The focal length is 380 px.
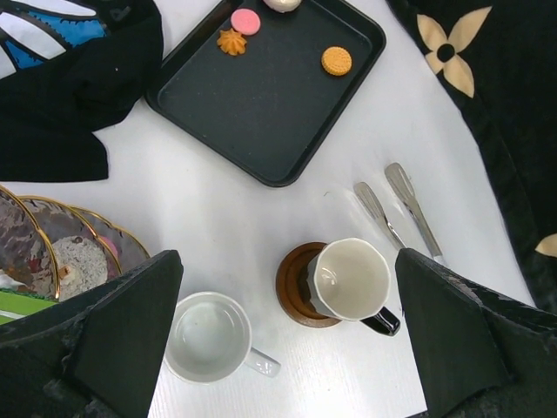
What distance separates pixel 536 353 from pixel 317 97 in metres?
0.54

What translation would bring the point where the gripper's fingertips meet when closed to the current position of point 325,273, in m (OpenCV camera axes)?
(0.057, 0.064, 0.331)

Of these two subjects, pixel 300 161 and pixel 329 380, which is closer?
pixel 329 380

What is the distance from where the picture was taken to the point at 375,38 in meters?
0.61

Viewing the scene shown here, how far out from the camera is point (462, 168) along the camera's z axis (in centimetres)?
58.6

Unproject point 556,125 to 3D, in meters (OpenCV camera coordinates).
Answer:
(0.381, -0.114, 0.496)

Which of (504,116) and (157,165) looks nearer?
(157,165)

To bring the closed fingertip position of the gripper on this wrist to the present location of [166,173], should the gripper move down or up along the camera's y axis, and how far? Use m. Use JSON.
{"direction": "up", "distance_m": 0.065}

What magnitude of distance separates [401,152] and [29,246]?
1.619ft

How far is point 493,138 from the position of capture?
58.1 centimetres

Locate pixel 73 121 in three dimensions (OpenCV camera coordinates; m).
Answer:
(-0.245, -0.105, 0.457)

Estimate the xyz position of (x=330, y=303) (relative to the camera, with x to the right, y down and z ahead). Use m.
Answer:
(0.063, 0.114, 0.452)

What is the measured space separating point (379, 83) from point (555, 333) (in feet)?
1.93

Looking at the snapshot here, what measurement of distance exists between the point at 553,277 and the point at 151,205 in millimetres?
575

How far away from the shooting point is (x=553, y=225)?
0.53m

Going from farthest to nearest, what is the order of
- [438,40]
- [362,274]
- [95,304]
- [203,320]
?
[438,40] → [203,320] → [362,274] → [95,304]

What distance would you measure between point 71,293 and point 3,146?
252mm

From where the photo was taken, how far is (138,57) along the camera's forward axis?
458 millimetres

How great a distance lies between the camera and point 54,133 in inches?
17.81

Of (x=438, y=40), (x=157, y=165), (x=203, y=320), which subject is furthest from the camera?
(x=438, y=40)

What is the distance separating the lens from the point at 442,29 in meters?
0.60

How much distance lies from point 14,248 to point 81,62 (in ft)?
0.96

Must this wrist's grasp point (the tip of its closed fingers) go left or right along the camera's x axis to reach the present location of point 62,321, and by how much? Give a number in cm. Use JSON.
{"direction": "left", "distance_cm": 5.0}

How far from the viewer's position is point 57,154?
45.6 centimetres

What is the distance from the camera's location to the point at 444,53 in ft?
2.00

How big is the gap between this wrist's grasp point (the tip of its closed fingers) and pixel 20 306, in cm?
14.9
